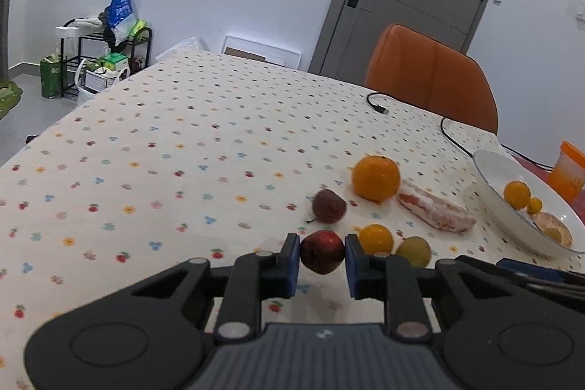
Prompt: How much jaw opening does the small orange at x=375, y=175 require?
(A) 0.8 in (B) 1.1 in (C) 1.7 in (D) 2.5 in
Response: C

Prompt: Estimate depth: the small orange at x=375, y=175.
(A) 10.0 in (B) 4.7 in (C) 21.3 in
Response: A

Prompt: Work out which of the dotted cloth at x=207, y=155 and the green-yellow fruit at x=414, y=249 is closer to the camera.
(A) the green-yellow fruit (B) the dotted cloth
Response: A

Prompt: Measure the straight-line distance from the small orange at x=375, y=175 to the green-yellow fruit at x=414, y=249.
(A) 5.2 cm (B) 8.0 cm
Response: B

